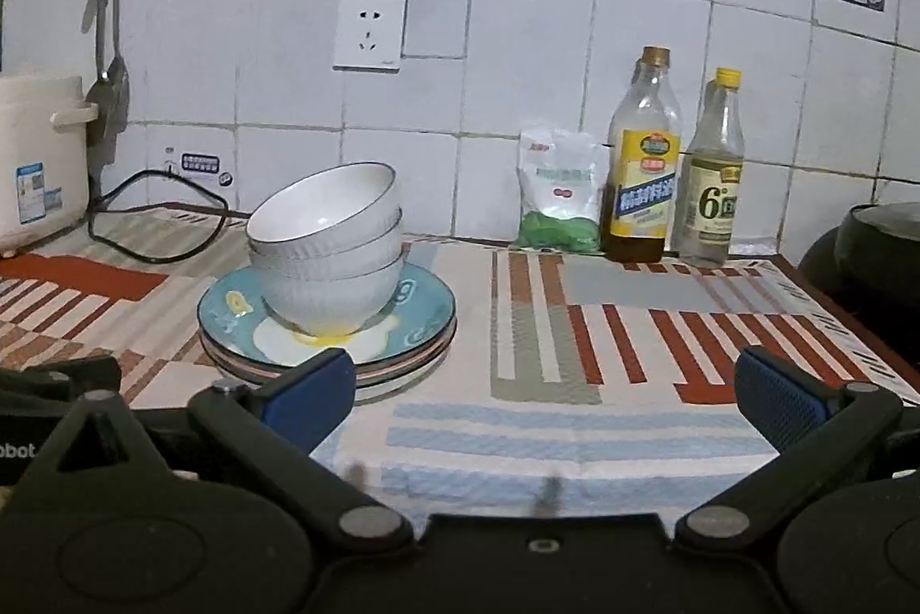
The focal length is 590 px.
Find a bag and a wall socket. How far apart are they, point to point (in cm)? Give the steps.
Bag: at (561, 169), depth ≈ 72.7 cm
Wall socket: at (369, 27), depth ≈ 67.7 cm
Difference in the image plane ≈ 29.4 cm
Depth difference = 72.7 - 67.7 = 5.0 cm
Total distance = √(difference in the image plane² + depth difference²) = √(29.4² + 5.0²) = 29.8 cm
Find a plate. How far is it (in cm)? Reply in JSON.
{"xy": [233, 312], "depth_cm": 41.9}
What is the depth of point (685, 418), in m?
0.399
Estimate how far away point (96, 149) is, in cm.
68.4
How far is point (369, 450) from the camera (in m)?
0.335
